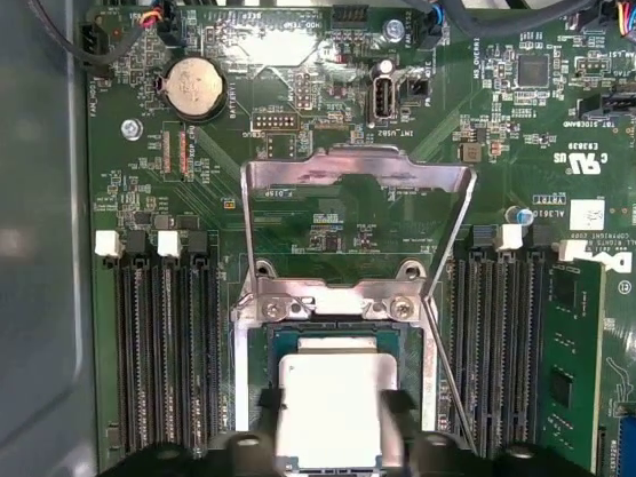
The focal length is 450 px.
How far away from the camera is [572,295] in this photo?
15.3cm

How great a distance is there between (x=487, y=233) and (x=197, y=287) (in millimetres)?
105

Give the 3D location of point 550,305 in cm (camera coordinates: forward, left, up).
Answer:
(16.5, -8.4, -2.4)

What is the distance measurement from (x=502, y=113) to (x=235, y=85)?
3.93 inches

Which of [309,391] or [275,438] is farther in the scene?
[309,391]

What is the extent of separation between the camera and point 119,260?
155 millimetres

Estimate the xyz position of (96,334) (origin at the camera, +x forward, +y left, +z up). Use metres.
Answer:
(0.167, 0.083, -0.036)

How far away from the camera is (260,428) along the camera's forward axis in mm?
118

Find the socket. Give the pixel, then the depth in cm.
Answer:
(272,350), 16.7 cm

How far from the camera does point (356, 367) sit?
0.162 metres

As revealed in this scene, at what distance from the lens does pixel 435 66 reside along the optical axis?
0.547 feet

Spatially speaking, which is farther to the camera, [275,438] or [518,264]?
[518,264]

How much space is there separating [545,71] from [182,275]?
15.4 cm

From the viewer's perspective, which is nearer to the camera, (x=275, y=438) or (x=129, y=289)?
(x=275, y=438)

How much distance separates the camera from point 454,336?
17.3cm

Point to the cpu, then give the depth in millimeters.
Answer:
(332, 395), 163 millimeters

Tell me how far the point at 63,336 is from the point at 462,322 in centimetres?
14.3

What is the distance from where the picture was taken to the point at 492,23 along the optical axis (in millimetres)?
154

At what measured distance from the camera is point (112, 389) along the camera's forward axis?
0.557 feet
